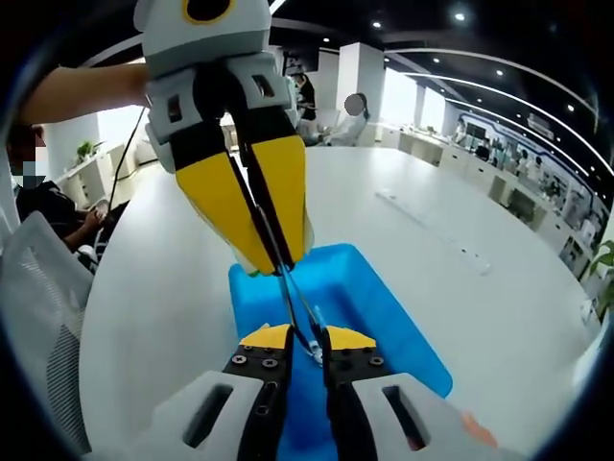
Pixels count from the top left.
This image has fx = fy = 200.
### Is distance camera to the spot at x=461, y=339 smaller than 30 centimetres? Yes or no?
yes

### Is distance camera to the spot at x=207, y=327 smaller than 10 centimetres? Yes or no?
no

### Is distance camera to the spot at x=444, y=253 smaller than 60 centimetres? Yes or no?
yes

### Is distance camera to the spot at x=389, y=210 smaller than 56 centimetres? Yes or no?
yes

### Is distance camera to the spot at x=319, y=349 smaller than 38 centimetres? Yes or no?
yes

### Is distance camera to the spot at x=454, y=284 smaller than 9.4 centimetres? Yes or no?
no

